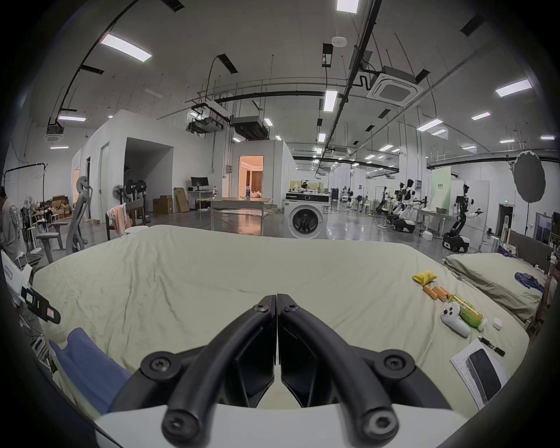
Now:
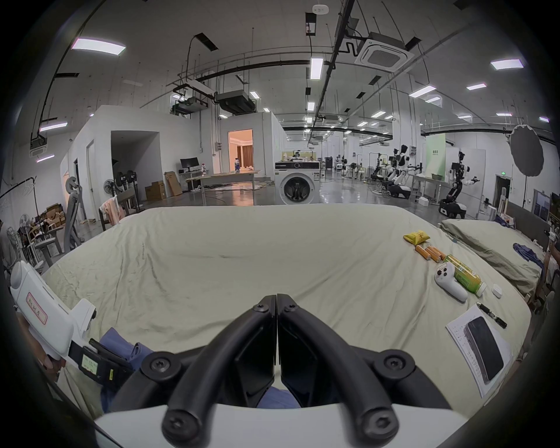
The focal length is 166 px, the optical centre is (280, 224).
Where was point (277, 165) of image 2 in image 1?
[288, 196]
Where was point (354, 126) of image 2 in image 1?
[362, 158]
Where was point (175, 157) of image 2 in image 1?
[186, 174]
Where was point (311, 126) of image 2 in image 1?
[320, 157]
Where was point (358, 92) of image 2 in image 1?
[367, 125]
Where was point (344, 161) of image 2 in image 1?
[350, 193]
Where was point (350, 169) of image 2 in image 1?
[356, 201]
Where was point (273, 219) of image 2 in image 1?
[287, 254]
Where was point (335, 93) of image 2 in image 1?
[345, 125]
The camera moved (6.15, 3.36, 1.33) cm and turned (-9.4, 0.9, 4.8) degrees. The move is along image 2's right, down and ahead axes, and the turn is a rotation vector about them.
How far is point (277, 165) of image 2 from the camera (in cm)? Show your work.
In image 1: (288, 196)
Lens distortion: small
Corrected for the turn = (288, 196) rotated by (9.4, -0.9, -4.8) degrees = (282, 166)
Shift in x = 282 - 277 = 5 px, too small to triangulate
Depth by eye ≈ 208.6 cm
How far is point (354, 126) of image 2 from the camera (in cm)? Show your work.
In image 1: (362, 158)
Lens distortion: too large to triangulate
Depth by eye ≈ 680.5 cm
